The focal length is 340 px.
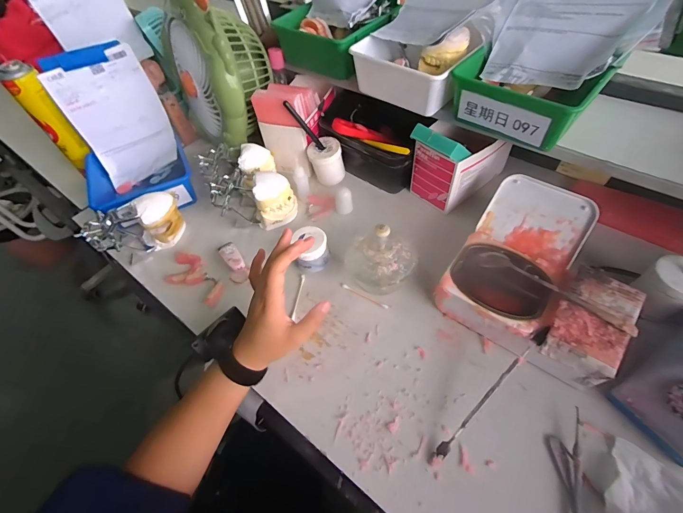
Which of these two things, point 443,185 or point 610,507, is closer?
point 610,507

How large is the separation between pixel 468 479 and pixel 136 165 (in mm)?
714

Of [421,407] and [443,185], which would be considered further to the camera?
[443,185]

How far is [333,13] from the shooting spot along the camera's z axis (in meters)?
0.539

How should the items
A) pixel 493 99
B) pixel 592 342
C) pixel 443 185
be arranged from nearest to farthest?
pixel 592 342
pixel 493 99
pixel 443 185

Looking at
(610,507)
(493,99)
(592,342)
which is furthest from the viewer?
(493,99)

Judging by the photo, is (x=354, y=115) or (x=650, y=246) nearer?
(x=650, y=246)

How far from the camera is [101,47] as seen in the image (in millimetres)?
554

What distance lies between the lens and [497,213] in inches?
18.88

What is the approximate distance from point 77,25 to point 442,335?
2.886ft

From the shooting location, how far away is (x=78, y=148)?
0.622 metres

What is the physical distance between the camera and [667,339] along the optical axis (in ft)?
1.208

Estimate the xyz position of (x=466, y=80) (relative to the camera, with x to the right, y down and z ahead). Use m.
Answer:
(0.152, -0.213, 0.409)

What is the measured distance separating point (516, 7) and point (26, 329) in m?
2.493

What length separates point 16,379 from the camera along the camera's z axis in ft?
5.987

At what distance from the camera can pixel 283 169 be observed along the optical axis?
625mm

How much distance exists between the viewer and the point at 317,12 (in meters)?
0.557

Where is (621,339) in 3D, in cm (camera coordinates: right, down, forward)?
(27.7, 8.2, 33.4)

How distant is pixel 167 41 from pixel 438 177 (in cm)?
53.7

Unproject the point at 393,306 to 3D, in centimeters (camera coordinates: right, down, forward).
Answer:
(7.0, 6.7, 45.0)

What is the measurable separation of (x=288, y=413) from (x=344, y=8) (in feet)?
1.918

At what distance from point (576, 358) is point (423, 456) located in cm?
18.1

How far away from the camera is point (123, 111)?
0.602 m
